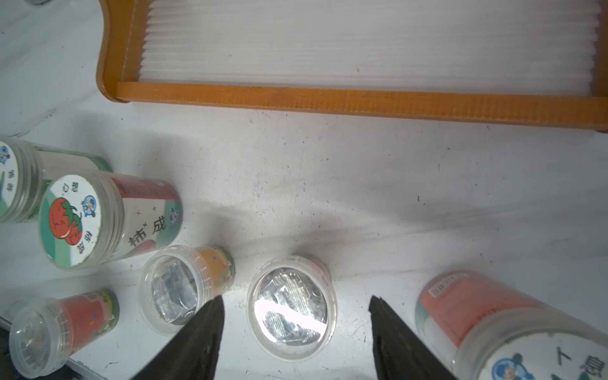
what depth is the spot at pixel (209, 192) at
24.8 cm or so.
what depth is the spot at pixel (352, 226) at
20.9 cm or so.
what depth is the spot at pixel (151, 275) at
19.4 cm or so.
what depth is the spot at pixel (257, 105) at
22.1 cm or so.
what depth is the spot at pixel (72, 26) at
32.3 cm or so.
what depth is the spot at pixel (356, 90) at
21.2 cm or so.
